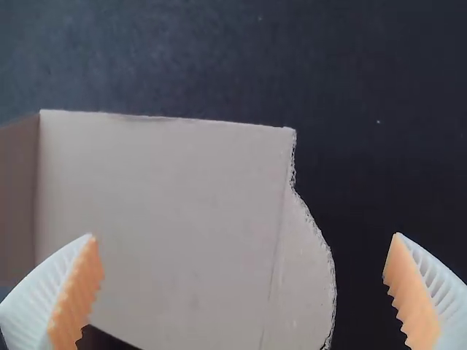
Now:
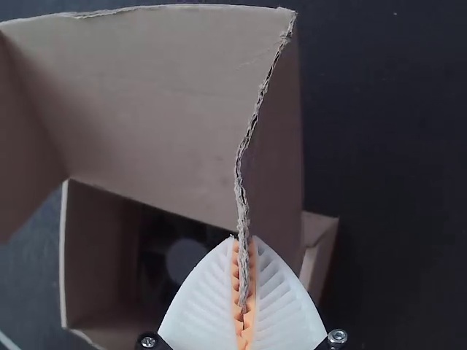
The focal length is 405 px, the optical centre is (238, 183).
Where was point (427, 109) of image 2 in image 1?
[408, 229]
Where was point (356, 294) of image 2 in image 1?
out of view
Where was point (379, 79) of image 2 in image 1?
[355, 199]
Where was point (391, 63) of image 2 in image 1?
[370, 180]
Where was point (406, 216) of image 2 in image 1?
[378, 339]
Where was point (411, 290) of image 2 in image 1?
out of view
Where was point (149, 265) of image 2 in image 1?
out of view
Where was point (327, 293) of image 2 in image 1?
out of view
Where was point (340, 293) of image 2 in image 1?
out of view
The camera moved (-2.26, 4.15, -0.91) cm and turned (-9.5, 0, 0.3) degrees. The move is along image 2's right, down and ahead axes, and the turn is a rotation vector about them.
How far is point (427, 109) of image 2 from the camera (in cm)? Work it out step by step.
In image 1: (408, 229)
Lens distortion: too large to triangulate
Estimated depth ≈ 24.8 cm
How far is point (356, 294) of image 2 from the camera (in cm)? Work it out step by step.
In image 1: out of view, so can't triangulate
Estimated depth ≈ 27.6 cm
